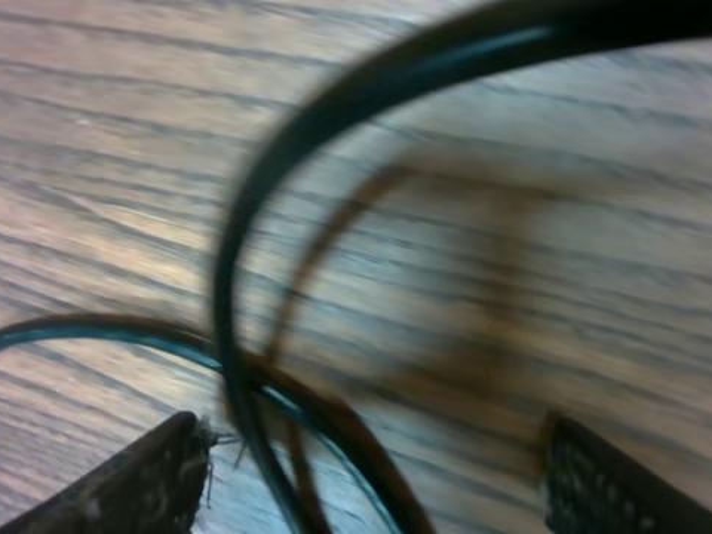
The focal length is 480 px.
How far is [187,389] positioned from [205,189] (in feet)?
0.145

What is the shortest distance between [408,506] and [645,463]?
4.9 centimetres

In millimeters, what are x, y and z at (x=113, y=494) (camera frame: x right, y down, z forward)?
(-32, 30, 65)

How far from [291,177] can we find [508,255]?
0.045m

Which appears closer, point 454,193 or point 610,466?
point 610,466

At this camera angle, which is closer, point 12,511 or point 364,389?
point 364,389

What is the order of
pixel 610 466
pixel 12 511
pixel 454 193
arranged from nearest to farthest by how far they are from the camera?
1. pixel 610 466
2. pixel 454 193
3. pixel 12 511

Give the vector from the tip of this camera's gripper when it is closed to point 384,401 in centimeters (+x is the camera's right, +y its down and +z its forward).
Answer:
(0.1, -0.6, 0.5)

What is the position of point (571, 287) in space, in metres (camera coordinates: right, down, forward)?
(0.041, 0.004, 0.090)

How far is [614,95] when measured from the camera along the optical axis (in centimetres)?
8.4

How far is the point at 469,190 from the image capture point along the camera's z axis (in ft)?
0.298

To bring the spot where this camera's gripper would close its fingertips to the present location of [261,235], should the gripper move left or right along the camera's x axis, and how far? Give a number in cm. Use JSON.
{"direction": "left", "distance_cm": 2.5}

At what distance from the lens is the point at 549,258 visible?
90mm

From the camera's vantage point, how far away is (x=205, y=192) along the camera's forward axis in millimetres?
101

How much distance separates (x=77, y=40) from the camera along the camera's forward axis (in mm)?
102

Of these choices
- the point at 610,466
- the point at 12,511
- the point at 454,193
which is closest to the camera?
the point at 610,466

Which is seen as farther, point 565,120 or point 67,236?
point 67,236

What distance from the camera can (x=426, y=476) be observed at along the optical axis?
101 mm

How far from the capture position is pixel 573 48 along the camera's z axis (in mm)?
84

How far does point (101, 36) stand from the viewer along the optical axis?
0.100 m

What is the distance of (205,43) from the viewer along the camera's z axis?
9.7cm

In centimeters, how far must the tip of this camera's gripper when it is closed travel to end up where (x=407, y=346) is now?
1.9

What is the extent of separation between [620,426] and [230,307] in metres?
0.083

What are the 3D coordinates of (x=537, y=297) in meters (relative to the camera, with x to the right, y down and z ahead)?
(0.035, 0.006, 0.091)

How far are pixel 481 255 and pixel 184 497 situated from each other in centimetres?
6.8

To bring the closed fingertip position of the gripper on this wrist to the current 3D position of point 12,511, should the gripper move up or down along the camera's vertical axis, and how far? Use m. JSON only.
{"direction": "down", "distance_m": 0.025}

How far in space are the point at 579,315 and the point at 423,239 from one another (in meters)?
0.033
